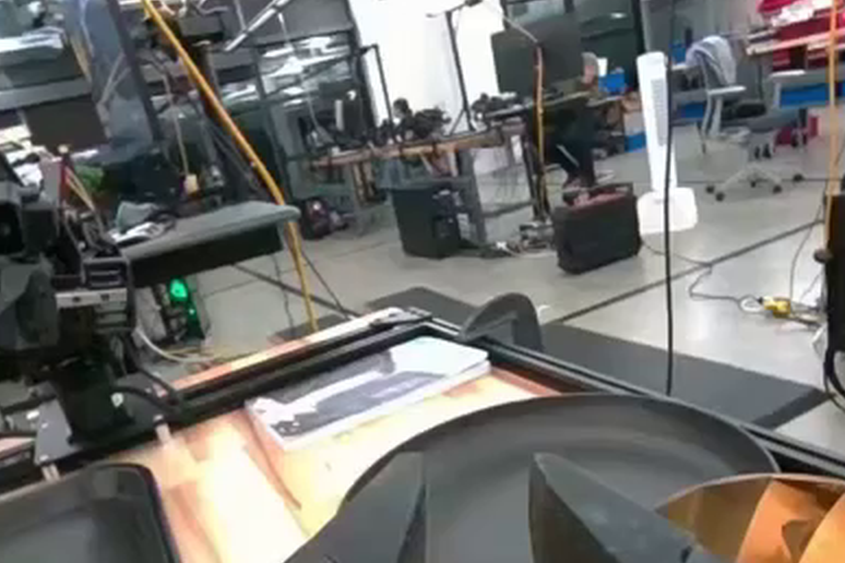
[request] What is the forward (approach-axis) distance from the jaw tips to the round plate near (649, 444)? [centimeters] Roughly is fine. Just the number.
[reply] 35
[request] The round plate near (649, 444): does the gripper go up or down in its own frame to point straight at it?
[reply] down
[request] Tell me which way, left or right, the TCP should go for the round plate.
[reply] right
